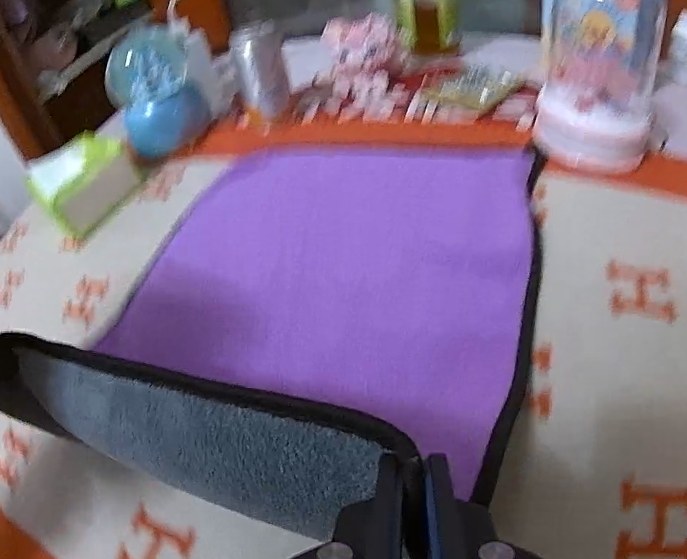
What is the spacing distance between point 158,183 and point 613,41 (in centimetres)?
44.1

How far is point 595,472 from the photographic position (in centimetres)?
17.9

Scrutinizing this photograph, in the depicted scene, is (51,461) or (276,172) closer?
(51,461)

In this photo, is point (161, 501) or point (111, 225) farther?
point (111, 225)

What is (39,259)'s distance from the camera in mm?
424

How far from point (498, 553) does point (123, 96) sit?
21.43 inches

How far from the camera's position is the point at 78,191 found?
0.388 metres

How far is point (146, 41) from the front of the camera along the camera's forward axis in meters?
0.409

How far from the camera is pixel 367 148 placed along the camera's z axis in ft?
1.296

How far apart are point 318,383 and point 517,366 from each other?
0.365 feet

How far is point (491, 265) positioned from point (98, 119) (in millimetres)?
1584

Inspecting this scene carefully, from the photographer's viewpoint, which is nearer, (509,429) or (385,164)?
(509,429)

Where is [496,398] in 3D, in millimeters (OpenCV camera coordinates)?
(79, 61, 214)

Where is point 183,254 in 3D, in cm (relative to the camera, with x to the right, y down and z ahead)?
(-13.0, -2.3, 34.4)

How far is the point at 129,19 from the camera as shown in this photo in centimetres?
143.0

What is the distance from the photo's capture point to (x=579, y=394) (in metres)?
0.208

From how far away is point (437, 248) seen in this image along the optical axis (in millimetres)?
289
